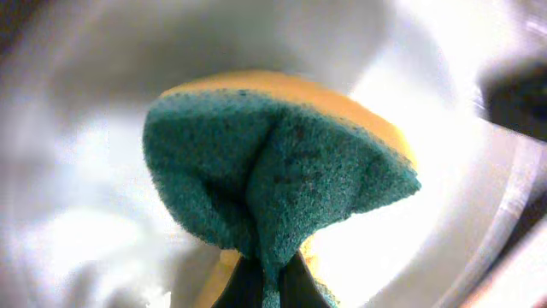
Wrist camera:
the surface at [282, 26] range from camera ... 9 centimetres
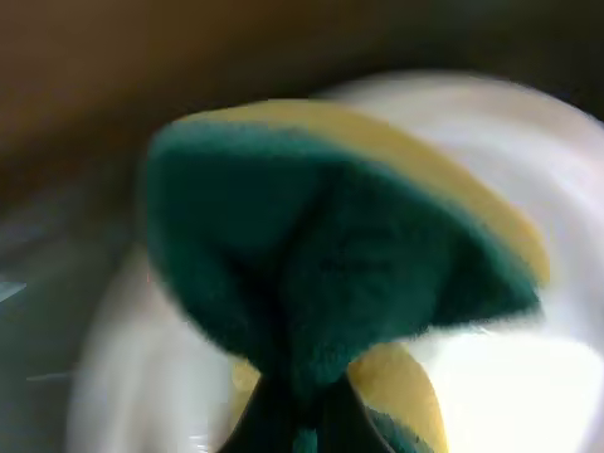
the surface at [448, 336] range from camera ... 13 centimetres
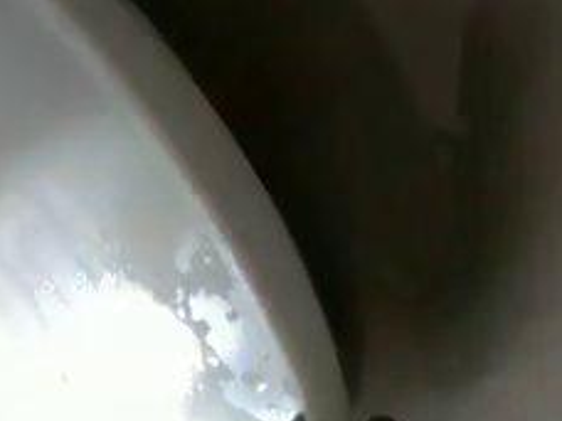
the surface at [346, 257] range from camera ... 10 centimetres
